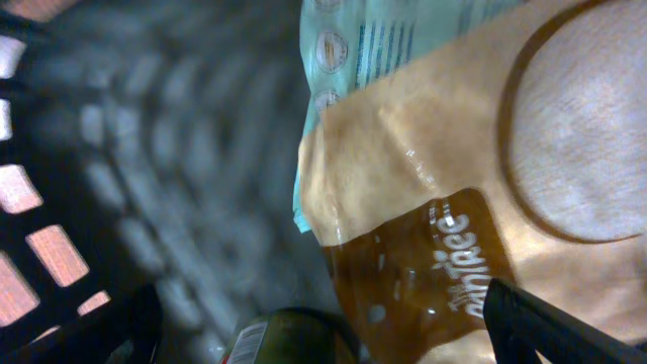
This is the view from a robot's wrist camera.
Gripper needs to face the barcode label located at (250, 338). What's the shift across and up/down? Tell me briefly.
Answer: The move is 1.3 inches left and 2.3 inches down.
To aim at the tan kraft-paper pouch located at (472, 165), where should the TCP go, across and up or down? Tell me briefly.
Answer: Move the gripper 1.9 inches right and 1.2 inches up.
